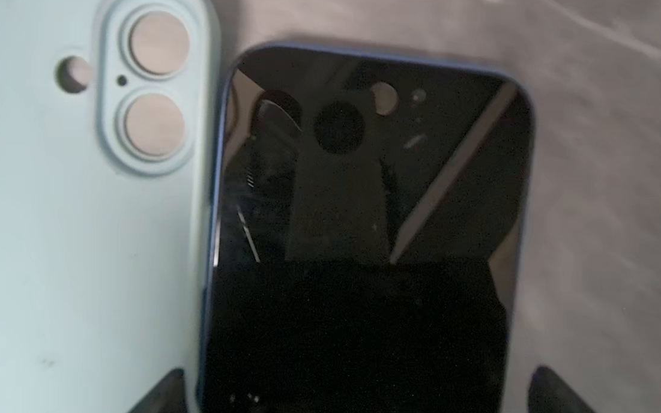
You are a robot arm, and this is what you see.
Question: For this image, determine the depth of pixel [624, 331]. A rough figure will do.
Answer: The estimated depth of pixel [624, 331] from the camera is 107 millimetres.

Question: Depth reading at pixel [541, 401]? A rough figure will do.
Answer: The distance from the camera to pixel [541, 401] comes out to 85 millimetres.

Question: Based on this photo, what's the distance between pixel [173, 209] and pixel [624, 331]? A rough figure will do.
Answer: A straight line from pixel [173, 209] to pixel [624, 331] would be 120 millimetres long.

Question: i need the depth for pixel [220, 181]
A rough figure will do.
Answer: The distance from the camera to pixel [220, 181] comes out to 88 millimetres.

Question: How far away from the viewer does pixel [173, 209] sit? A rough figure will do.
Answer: Judging by eye, pixel [173, 209] is 99 millimetres from the camera.

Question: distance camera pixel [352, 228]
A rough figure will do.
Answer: Judging by eye, pixel [352, 228] is 91 millimetres from the camera.

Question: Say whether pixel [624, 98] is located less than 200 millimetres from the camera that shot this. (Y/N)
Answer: Y

